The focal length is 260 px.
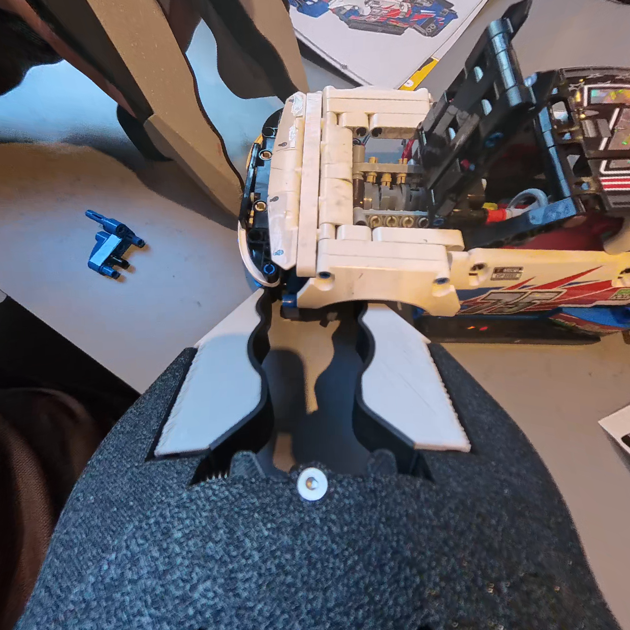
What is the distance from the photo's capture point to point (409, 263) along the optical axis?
10.7 cm

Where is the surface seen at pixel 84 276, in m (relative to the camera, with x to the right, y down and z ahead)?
(-0.139, -0.023, 0.160)

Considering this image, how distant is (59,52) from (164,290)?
0.11m

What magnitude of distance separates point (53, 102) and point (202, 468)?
0.967 ft

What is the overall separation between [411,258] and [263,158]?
3.65 inches

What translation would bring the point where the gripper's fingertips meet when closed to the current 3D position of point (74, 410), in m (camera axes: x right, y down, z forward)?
(-0.202, 0.095, 0.070)

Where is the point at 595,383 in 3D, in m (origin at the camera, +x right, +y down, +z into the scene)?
(0.153, 0.037, 0.144)

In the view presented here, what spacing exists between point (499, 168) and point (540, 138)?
16 mm

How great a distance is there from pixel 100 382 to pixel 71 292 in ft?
0.46

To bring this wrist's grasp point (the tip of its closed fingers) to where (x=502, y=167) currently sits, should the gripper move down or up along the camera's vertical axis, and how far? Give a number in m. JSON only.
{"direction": "up", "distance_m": 0.049}

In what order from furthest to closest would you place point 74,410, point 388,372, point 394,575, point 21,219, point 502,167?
point 74,410, point 21,219, point 502,167, point 388,372, point 394,575

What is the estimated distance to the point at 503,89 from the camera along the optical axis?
0.08 m

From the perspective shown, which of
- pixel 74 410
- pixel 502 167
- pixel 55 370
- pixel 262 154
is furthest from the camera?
pixel 55 370

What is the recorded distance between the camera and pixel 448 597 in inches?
1.53

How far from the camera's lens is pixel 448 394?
0.247 feet

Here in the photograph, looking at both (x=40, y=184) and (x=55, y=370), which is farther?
(x=55, y=370)

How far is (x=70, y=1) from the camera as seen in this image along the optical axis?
0.09m

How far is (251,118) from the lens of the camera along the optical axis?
0.646ft

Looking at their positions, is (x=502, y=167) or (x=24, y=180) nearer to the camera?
(x=502, y=167)

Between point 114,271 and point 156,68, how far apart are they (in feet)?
0.34

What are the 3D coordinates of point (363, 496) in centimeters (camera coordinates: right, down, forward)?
(0.9, 3.4, 5.0)

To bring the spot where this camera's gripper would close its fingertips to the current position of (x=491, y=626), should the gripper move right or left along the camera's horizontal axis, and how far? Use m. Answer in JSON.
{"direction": "right", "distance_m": 0.025}

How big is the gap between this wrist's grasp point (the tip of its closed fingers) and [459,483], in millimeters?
113

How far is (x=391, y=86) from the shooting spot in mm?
206

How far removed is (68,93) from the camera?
0.663 ft

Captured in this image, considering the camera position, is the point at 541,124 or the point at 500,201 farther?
the point at 500,201

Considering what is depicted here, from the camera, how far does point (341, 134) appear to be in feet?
0.42
